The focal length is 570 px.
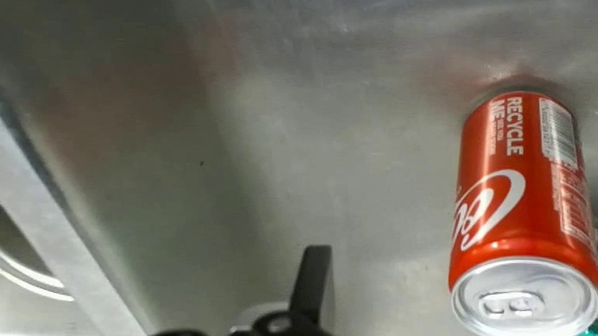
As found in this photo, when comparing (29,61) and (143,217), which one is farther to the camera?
(143,217)

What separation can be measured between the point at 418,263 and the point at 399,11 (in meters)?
0.167

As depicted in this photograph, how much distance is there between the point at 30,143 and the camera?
182mm

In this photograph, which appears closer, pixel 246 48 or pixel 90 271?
pixel 90 271

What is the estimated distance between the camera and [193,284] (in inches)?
10.38

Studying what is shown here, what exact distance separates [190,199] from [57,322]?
0.316 m

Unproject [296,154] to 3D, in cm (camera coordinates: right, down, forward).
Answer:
(-0.1, -0.7, 31.1)

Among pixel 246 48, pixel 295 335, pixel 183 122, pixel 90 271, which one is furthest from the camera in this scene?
pixel 246 48

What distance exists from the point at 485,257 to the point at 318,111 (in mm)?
127

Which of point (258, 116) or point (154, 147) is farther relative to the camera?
point (258, 116)

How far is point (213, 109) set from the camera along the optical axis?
27.2 centimetres

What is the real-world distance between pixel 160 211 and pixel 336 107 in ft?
0.332

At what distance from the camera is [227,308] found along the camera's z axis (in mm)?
294

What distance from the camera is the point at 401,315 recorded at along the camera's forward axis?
0.386 meters

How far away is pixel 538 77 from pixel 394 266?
0.155 meters

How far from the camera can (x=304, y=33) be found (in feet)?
0.870

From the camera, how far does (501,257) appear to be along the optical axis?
0.191 m

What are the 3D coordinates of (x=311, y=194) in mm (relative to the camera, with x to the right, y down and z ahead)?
(8, 15, 328)

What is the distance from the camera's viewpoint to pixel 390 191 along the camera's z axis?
0.317 m

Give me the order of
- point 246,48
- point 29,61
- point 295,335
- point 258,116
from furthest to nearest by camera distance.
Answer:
point 258,116 → point 246,48 → point 29,61 → point 295,335

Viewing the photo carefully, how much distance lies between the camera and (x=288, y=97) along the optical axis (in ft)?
0.950

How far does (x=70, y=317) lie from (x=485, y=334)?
39.3 centimetres

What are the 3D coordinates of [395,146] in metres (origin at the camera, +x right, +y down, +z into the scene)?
(0.051, -0.011, 0.297)
